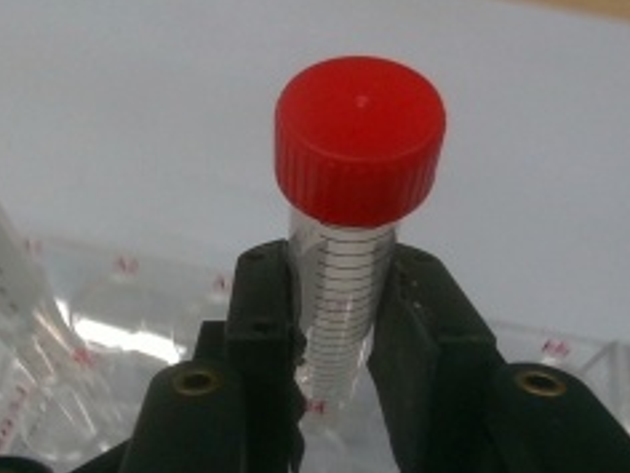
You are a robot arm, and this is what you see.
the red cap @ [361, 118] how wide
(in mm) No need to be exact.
16

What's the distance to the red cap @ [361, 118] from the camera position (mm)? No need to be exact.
57

